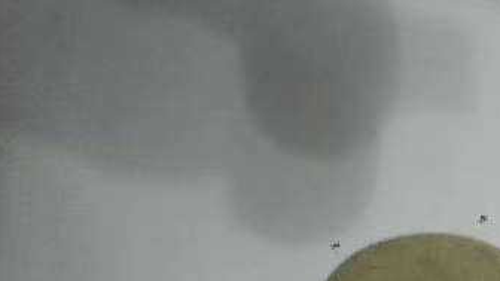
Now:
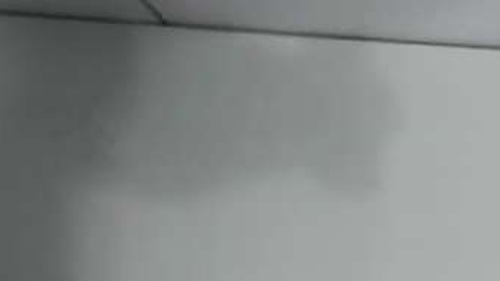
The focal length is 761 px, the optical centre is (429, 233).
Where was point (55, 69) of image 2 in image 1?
out of view
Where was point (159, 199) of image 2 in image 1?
out of view
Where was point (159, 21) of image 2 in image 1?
out of view
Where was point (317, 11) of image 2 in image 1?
out of view
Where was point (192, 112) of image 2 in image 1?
out of view
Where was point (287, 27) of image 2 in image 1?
out of view
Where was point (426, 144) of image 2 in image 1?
out of view
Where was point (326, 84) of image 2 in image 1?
out of view
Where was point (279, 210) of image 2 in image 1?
out of view
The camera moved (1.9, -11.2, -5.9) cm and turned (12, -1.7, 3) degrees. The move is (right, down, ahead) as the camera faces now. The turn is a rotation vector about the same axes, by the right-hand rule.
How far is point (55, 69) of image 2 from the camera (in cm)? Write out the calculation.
Same point in image 1: out of view, so can't triangulate
Depth ≈ 33.8 cm
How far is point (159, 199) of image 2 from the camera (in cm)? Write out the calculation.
Same point in image 1: out of view, so can't triangulate
Depth ≈ 33.0 cm
